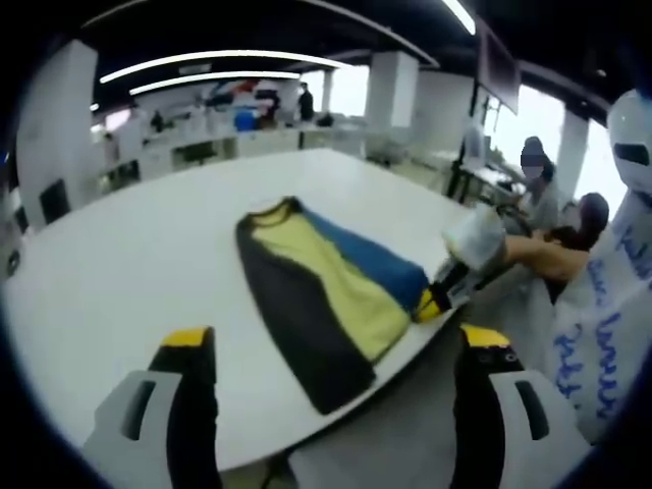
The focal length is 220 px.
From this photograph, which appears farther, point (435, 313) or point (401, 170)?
point (401, 170)

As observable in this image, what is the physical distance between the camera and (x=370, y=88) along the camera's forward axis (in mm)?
3982

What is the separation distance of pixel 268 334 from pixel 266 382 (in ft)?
0.250

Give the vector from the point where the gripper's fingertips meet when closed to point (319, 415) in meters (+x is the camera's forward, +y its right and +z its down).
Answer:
(0.070, -0.014, 0.158)

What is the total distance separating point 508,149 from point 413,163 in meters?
2.721

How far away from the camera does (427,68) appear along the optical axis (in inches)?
144.21

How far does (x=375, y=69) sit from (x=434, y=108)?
1.656 m

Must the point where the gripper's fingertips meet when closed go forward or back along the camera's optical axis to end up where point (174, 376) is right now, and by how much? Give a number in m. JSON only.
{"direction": "back", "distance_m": 0.068}

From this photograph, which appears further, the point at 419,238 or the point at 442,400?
the point at 419,238

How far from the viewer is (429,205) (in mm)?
748

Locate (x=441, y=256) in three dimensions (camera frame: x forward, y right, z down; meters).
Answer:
(0.487, 0.267, 0.042)

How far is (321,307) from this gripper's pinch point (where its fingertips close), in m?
0.215

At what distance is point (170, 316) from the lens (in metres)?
0.269

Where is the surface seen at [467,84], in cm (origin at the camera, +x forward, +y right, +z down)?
(317.6, 296.7, -344.4)

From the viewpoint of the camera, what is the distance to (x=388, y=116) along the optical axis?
3.963 m

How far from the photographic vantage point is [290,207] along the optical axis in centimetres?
57.0

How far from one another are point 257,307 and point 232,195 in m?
0.482

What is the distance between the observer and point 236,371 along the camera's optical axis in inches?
8.92

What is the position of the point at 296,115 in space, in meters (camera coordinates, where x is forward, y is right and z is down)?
(2.507, -0.482, -1.633)

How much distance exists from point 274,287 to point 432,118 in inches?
214.03

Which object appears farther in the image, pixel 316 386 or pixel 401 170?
pixel 401 170

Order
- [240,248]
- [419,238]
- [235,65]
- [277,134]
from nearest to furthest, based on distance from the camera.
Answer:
[240,248] → [419,238] → [277,134] → [235,65]

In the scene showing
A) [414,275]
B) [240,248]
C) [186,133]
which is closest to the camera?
[414,275]

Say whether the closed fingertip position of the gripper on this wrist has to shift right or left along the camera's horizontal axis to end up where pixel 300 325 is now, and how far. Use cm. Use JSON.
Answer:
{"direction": "left", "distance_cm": 4.7}

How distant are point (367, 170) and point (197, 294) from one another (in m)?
0.932

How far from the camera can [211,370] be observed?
7.7 cm

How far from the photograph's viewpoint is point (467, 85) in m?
3.190
